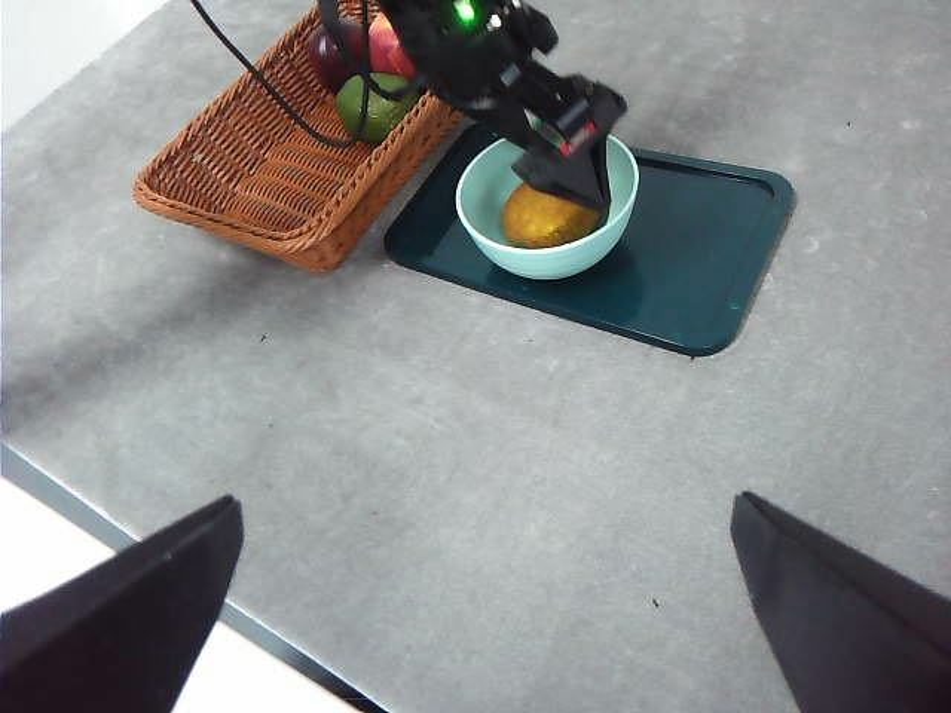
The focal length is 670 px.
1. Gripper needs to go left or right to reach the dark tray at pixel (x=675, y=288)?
Right!
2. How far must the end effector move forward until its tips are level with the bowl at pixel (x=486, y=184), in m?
0.37 m more.
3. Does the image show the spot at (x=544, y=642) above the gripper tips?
No.
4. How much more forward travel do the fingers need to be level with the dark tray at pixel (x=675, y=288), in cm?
Approximately 32 cm.
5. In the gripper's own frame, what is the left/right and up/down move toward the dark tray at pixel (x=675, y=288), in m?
It's 0.12 m right and 0.05 m down.
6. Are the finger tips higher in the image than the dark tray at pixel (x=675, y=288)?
No.
